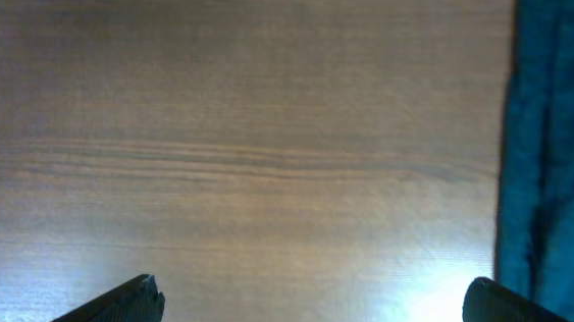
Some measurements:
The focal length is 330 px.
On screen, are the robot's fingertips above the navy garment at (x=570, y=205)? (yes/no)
No.

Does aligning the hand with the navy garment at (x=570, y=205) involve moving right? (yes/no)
Yes.

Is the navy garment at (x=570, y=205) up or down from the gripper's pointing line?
down

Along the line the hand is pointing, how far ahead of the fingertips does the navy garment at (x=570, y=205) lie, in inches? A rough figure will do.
7

